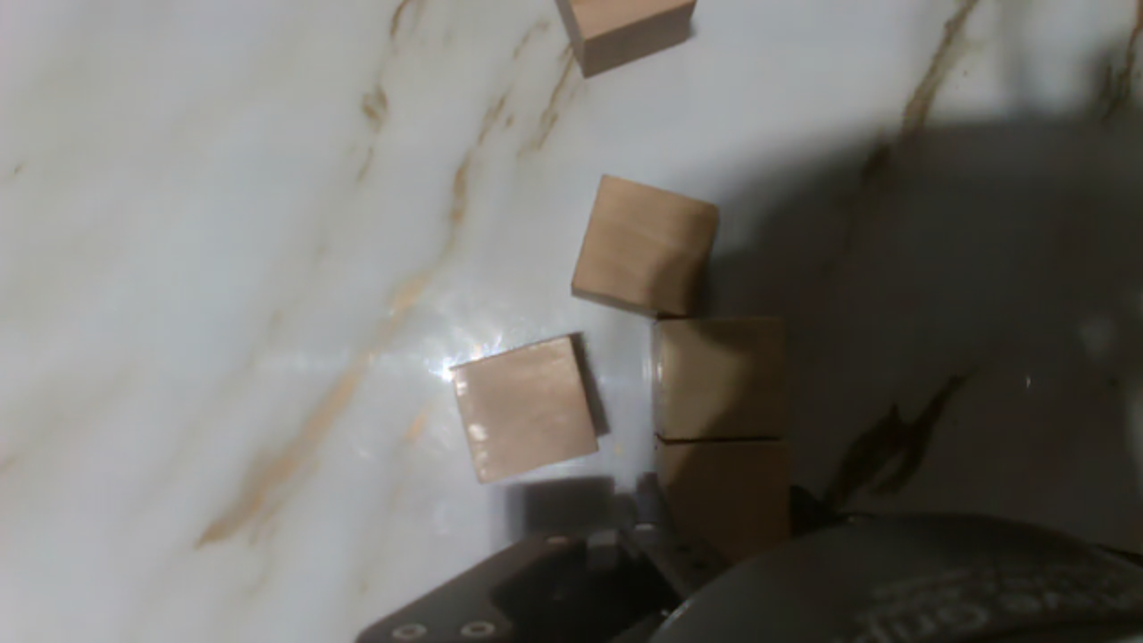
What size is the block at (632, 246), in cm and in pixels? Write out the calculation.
Real size ≈ 3.0 cm
Endpoints: (585, 233), (704, 267)
Size in the image = √((704 - 585)² + (267 - 233)²) = 124 px
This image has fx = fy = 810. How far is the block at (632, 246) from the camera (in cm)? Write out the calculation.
Depth = focal length × real size / size in the image = 810 × 3.0 / 124 = 19.6 cm
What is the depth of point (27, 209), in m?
0.225
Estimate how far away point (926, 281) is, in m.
0.227
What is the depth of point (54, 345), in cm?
22.4
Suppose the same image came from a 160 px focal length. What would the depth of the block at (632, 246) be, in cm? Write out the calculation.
Depth = focal length × real size / size in the image = 160 × 3.0 / 124 = 3.9 cm
